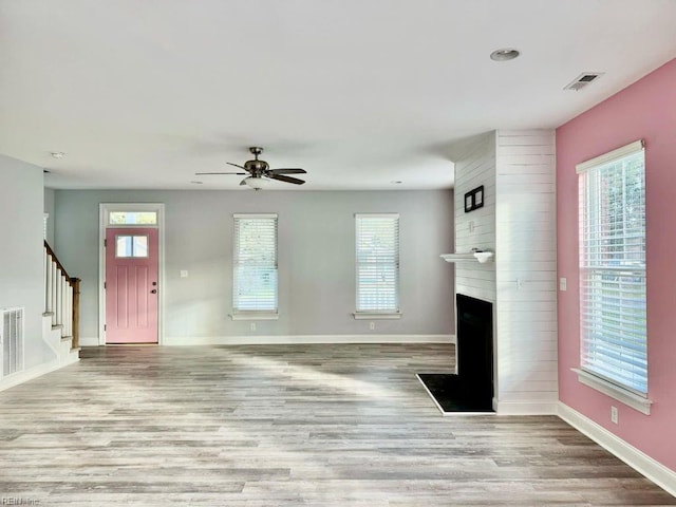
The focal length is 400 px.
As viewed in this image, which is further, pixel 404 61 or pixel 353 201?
pixel 353 201

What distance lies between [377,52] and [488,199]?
83.7 inches

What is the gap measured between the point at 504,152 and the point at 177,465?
3.75 meters

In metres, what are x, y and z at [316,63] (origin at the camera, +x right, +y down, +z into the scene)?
(-0.13, -1.16, 2.44)

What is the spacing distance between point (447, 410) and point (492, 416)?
41cm

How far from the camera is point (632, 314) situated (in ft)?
9.20

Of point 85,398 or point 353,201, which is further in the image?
point 353,201

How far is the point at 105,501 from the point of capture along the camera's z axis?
7.88 ft

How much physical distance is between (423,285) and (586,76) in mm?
4615

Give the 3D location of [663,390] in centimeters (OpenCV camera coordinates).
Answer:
(206, 87, 252)

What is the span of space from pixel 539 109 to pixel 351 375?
353cm

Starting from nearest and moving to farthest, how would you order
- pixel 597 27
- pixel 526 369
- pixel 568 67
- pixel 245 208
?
1. pixel 597 27
2. pixel 568 67
3. pixel 526 369
4. pixel 245 208

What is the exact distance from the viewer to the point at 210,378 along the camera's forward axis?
15.9ft

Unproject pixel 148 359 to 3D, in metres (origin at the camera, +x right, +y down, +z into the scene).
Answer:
(-2.77, 1.55, 5.80)

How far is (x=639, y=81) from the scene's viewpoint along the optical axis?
2.68 m

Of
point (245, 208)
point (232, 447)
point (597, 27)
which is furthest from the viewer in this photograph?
point (245, 208)

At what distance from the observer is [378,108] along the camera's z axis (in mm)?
3174

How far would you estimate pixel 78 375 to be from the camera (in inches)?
197

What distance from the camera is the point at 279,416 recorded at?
368cm

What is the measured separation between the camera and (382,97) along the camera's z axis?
2.96 m

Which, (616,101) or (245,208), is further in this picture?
(245,208)

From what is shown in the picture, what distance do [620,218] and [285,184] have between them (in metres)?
4.44

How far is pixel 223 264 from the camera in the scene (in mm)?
6828
